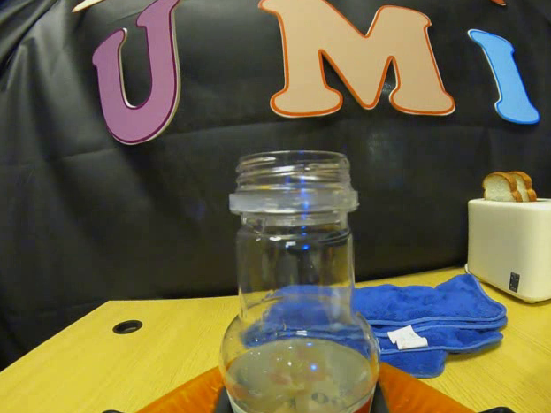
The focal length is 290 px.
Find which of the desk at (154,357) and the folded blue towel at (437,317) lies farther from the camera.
Probably the desk.
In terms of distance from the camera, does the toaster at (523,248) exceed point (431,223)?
No
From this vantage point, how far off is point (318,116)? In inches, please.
It's about 17.5 inches away.
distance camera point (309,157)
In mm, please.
85 millimeters, roughly.
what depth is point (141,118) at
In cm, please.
Estimated at 44.8 centimeters.
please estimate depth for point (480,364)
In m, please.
Around 0.174 meters.
